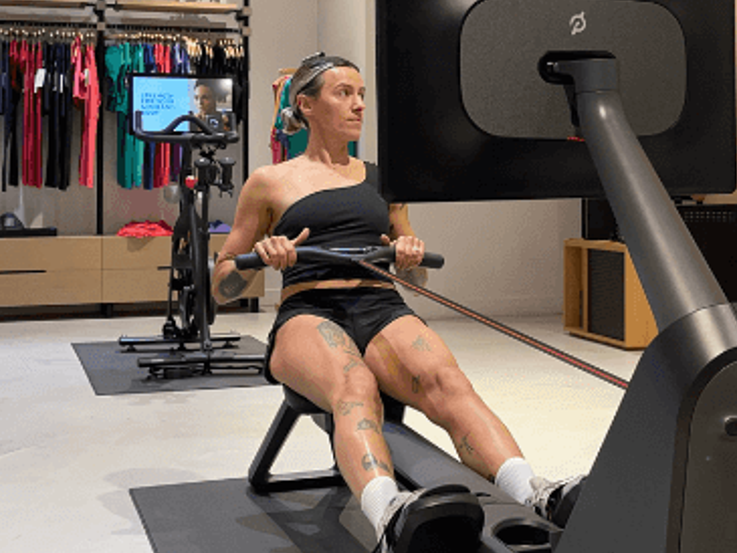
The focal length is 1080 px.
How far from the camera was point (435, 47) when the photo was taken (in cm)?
129

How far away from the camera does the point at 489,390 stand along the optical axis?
4.44m

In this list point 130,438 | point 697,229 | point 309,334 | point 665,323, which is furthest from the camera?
point 697,229

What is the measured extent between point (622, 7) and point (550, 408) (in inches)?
111

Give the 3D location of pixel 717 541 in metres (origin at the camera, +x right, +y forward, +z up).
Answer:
(0.38, 1.16, -0.29)

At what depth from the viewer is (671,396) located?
1.13 meters

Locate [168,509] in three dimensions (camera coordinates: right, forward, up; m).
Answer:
(-0.50, 2.74, -0.58)

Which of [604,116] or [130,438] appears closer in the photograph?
[604,116]

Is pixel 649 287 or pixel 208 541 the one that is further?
pixel 208 541

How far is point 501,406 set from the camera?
4.08 metres

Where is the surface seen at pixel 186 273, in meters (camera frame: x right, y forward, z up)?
(-0.88, 5.23, 0.02)

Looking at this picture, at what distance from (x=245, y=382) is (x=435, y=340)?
249 centimetres

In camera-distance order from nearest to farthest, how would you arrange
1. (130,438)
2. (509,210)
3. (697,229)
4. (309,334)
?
(309,334) → (130,438) → (697,229) → (509,210)

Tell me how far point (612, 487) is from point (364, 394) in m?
0.94

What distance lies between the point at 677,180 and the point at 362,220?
1.20 metres

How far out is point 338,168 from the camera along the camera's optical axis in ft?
8.47

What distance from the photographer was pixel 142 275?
23.6ft

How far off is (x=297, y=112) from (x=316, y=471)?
1.06 m

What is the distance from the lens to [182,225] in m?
5.10

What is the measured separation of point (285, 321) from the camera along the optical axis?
7.91 ft

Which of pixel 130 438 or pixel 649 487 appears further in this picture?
pixel 130 438

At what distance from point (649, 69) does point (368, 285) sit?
1.18 metres

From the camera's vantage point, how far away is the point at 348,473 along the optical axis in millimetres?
2008
